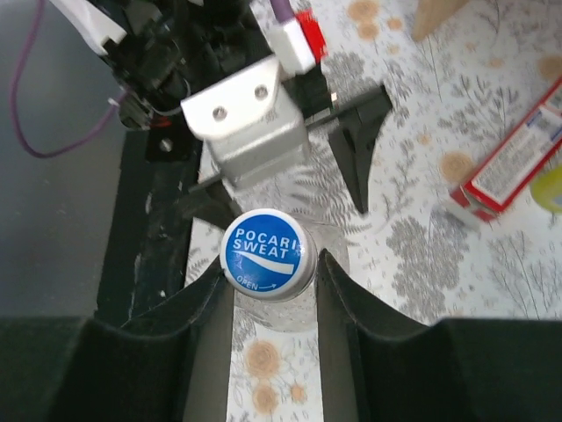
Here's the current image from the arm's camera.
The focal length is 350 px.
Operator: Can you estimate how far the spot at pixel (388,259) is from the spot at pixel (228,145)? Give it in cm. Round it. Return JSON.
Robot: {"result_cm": 31}
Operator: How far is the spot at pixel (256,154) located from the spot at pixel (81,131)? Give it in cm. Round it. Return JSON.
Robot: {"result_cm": 53}
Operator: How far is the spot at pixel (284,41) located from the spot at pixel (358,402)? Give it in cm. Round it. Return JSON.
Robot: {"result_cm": 12}
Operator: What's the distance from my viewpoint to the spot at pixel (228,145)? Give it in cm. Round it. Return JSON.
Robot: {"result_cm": 14}
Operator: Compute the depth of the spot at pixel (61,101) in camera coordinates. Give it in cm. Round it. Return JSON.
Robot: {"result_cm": 58}
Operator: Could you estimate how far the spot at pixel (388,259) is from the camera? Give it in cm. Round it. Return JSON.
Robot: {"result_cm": 40}
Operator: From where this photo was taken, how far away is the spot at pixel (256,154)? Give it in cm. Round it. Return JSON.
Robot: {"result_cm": 14}
